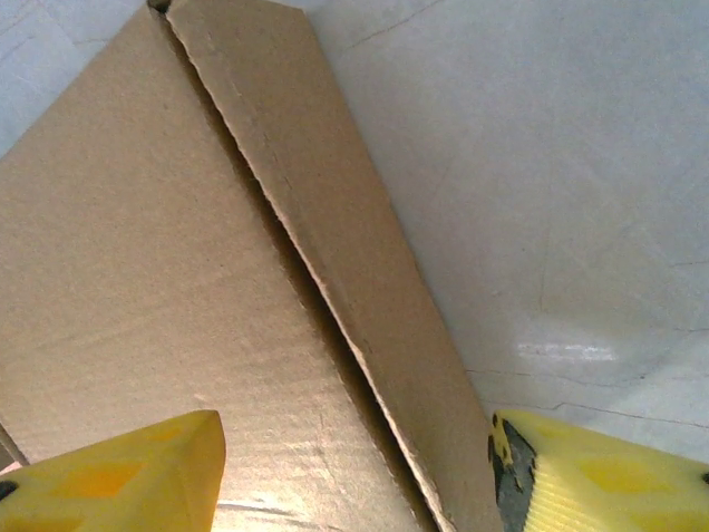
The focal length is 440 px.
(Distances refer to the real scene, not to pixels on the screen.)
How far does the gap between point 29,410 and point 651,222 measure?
223mm

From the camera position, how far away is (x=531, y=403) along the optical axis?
0.394 ft

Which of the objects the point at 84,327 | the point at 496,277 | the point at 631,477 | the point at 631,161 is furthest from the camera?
the point at 84,327

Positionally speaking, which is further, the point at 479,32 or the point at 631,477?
the point at 479,32

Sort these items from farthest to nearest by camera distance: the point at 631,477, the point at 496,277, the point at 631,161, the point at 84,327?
the point at 84,327, the point at 496,277, the point at 631,161, the point at 631,477

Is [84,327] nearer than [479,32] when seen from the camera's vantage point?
No

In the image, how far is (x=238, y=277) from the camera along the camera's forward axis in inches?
3.61

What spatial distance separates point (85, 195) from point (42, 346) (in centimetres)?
7.4

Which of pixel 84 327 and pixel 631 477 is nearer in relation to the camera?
pixel 631 477

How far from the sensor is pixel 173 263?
3.94 inches

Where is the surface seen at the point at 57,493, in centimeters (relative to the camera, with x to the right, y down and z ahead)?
(-4.3, 3.3, 6.2)

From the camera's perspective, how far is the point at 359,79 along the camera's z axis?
104 mm

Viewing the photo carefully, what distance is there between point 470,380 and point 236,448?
0.222ft

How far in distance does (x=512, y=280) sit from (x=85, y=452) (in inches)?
3.76

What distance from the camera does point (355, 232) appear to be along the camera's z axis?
9.6cm

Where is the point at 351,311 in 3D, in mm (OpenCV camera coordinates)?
(-1, 9, 88)

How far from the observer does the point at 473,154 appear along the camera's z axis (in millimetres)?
100

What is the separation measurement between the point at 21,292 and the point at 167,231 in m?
0.082

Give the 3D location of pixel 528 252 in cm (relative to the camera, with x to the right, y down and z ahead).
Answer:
(4.1, -0.3, 10.4)

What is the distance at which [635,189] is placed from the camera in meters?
0.089

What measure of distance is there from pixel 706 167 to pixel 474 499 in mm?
88

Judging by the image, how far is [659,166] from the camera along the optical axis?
86mm

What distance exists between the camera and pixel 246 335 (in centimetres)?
9.7
